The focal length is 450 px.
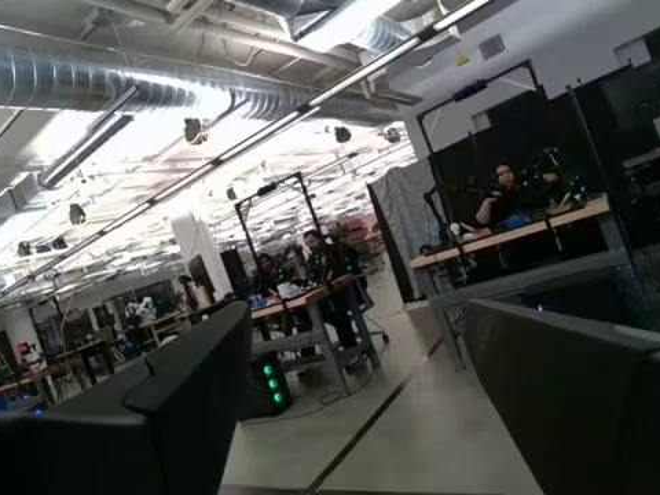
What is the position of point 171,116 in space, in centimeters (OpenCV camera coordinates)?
(-122.6, -101.4, 341.5)

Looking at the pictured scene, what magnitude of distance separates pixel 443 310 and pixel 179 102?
8.398 ft

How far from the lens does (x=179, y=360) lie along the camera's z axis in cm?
7.3

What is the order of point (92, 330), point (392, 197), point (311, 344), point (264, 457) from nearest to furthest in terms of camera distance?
point (264, 457) → point (311, 344) → point (92, 330) → point (392, 197)

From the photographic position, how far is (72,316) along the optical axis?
456.1 centimetres

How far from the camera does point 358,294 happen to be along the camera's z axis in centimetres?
399.3

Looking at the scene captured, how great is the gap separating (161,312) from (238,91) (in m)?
2.45

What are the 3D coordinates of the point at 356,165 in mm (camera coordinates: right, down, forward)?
(294, -902, 4938)

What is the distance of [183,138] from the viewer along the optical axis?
4415 millimetres

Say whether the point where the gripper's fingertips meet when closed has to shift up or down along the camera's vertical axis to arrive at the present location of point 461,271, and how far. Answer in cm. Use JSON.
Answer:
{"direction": "down", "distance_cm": 15.4}

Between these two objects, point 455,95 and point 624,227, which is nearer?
point 624,227

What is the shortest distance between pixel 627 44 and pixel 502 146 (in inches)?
70.01

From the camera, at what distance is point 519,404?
3.35 inches

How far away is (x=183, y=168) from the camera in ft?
15.90

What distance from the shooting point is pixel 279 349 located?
3597mm

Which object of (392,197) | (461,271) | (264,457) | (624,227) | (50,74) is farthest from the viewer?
(392,197)

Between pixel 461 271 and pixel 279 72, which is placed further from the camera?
pixel 279 72

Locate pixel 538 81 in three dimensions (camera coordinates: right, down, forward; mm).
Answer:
(1422, -1132, 3055)

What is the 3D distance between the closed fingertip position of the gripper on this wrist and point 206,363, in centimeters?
4.4

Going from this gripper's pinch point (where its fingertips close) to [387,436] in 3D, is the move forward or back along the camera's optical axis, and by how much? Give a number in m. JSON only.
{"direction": "forward", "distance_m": 2.465}

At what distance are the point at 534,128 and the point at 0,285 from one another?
5073 millimetres

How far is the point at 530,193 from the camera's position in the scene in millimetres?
2970

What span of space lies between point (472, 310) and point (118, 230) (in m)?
5.20

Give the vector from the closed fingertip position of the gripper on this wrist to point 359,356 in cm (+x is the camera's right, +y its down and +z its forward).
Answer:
(25.1, 94.7, 384.9)

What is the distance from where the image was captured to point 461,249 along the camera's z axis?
2869mm

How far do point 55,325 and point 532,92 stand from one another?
4.82 m
